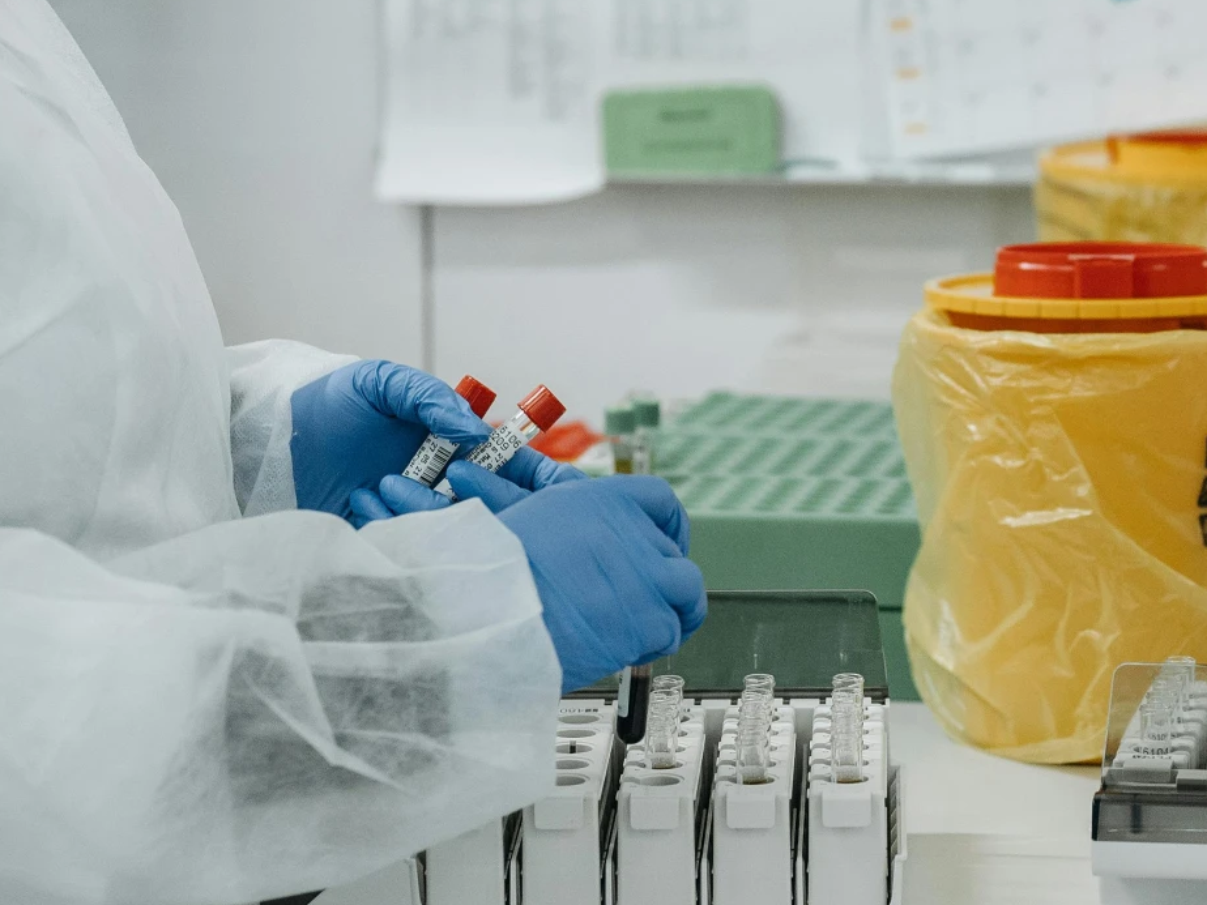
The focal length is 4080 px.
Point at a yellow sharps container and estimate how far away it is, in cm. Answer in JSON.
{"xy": [1099, 487], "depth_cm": 194.8}
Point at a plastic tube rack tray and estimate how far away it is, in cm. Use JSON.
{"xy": [691, 833], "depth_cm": 172.8}
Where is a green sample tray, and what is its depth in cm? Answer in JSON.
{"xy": [798, 499], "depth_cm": 215.7}
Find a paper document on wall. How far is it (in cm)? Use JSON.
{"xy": [1127, 0], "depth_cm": 261.1}
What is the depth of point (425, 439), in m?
1.967
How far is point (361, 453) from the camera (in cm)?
198.6
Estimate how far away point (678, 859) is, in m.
1.727
